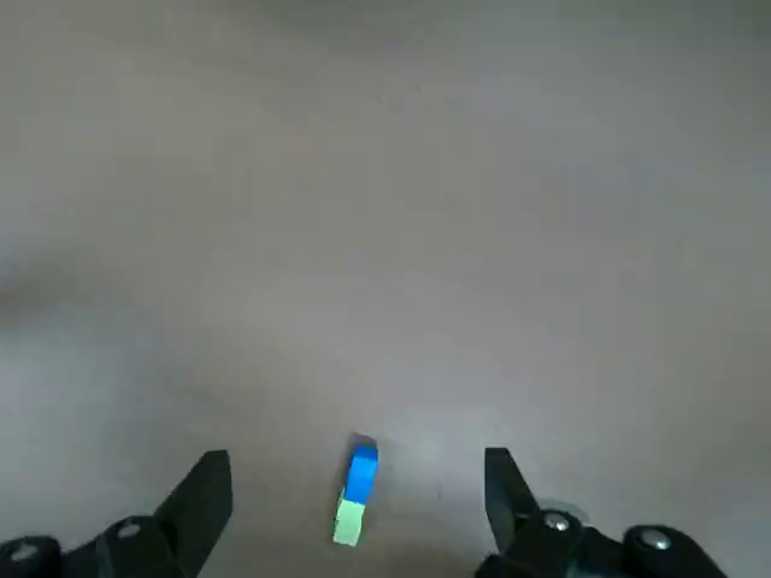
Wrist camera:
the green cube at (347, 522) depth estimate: 379 mm
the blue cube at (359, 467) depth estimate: 365 mm
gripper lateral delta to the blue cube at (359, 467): left: 14 mm
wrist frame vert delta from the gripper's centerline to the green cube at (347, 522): down: 159 mm
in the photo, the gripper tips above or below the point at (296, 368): below
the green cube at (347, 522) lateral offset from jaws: left: 25 mm
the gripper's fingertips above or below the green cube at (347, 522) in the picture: above
